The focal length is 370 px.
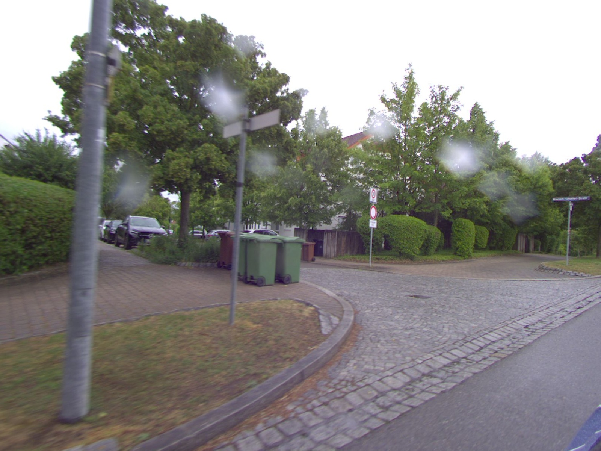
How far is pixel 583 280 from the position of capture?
1149 cm

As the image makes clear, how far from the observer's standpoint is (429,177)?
63.4 ft

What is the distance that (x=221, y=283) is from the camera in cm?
822

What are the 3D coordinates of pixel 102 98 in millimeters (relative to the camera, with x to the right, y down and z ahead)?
(-1360, -843, 2605)

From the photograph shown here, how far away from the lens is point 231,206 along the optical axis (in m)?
30.9

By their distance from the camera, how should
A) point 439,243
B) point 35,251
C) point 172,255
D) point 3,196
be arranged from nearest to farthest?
point 3,196, point 35,251, point 172,255, point 439,243

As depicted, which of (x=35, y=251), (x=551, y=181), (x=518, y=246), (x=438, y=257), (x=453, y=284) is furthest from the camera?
(x=518, y=246)

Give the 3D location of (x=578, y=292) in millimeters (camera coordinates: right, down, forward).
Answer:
(6606, 1544, 8680)

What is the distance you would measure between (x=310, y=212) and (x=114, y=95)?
2105 centimetres

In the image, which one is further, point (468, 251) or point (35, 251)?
point (468, 251)

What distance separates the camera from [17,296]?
6.29m

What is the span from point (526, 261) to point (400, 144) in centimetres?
916

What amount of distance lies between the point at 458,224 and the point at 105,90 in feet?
65.7

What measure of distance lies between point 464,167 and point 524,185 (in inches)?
253

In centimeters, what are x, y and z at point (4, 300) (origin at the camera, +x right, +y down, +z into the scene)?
(-469, 115, 607)

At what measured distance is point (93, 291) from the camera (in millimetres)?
6814

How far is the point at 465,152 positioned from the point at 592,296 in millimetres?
13831

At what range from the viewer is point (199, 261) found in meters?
11.1

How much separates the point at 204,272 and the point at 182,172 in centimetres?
253

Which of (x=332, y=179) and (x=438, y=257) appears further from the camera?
(x=332, y=179)

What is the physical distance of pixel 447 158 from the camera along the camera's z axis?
22.3 meters

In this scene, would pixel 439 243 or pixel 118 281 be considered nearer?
pixel 118 281

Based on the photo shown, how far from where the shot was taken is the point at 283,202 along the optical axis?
23.5 metres
